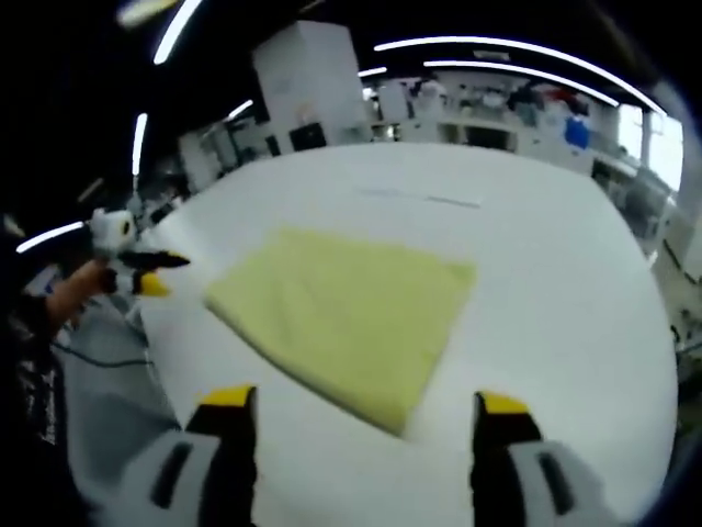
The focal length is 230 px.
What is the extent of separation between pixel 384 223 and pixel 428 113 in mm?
2153

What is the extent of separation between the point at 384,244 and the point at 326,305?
136 mm

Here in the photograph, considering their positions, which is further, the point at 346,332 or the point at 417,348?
the point at 346,332

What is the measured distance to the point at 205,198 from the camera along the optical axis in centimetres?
103.3

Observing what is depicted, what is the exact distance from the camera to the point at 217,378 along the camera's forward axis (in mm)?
226

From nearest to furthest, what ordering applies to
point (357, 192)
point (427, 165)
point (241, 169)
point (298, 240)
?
point (298, 240), point (357, 192), point (427, 165), point (241, 169)

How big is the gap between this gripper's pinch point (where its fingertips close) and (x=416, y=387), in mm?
81

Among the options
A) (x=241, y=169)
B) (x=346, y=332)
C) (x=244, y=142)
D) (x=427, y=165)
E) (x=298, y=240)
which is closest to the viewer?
(x=346, y=332)

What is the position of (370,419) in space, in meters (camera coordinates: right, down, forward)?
(0.008, 0.119, 0.174)

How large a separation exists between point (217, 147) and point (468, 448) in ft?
19.01

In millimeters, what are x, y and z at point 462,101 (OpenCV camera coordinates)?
(2128, -3766, 3372)

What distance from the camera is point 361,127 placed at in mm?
2394

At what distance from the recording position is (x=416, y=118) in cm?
180.4

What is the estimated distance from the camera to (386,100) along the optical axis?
1.77m

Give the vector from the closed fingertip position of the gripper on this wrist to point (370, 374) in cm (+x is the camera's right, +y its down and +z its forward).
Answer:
(-0.2, 3.3, 7.8)

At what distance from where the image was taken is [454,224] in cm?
36.5

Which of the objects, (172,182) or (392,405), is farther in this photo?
(172,182)

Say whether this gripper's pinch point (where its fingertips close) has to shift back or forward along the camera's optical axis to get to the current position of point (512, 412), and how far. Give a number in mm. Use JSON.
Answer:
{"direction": "back", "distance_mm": 56}

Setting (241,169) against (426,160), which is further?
(241,169)

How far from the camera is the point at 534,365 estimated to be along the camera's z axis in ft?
0.56

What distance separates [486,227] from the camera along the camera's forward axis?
344 millimetres

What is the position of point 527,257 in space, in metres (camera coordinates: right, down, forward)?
(0.247, -0.036, 0.276)

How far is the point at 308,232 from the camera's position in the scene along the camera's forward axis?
428 mm

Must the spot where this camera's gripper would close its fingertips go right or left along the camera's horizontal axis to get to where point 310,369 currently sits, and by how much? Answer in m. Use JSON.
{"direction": "left", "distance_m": 0.062}

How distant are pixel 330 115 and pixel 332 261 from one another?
253.7 centimetres

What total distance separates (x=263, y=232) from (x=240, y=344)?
0.30 meters

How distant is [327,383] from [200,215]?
0.94 m
